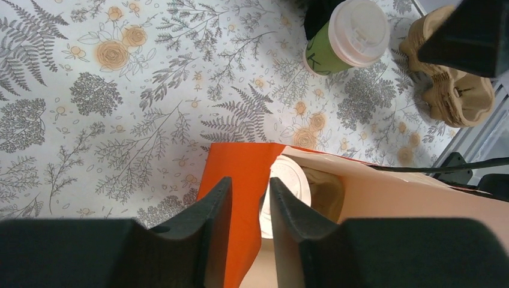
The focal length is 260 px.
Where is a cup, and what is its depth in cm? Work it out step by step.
Position in the image: (349, 44)
Edge pixels: (326, 24), (374, 62)
Span in pixels = sqrt((374 - 326)^2 + (62 - 24)^2) = 61 px
Physical span ≈ 8.2 cm
Distance from the camera = focal length * physical span / span in pixels = 260 * 8.2 / 61 = 35.0 cm
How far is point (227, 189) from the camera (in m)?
0.122
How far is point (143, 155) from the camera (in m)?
0.360
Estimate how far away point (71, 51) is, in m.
0.336
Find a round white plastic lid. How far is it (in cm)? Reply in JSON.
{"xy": [285, 169], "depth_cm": 28.4}
